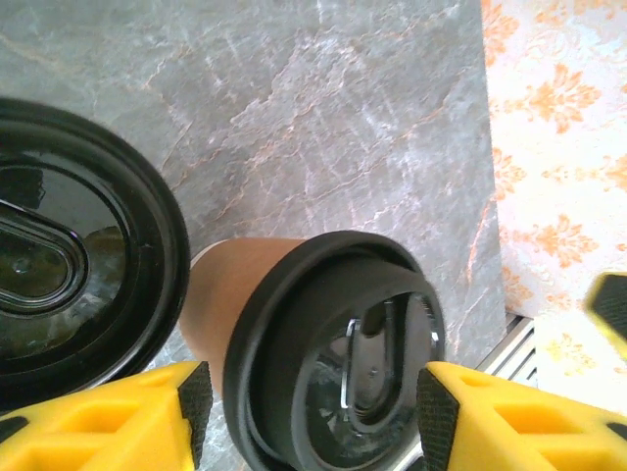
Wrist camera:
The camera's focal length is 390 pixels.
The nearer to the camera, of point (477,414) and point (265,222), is point (477,414).
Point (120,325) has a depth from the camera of 130 millimetres.
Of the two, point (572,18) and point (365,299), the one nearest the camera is point (365,299).
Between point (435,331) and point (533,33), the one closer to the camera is point (435,331).
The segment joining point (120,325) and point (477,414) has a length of 113 millimetres.
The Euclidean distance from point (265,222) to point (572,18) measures 316 millimetres.
